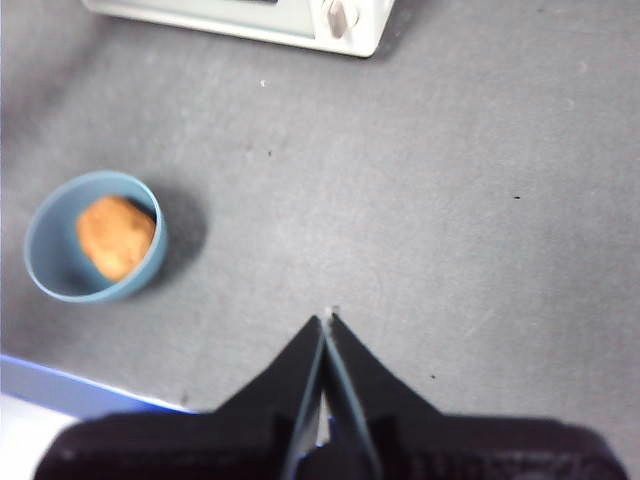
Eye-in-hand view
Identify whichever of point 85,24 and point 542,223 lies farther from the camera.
point 85,24
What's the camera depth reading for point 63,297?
37.1 cm
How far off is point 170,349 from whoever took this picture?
40.1 cm
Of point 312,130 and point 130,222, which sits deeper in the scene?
point 312,130
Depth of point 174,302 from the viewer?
41.9 cm
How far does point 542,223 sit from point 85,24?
58.9 cm
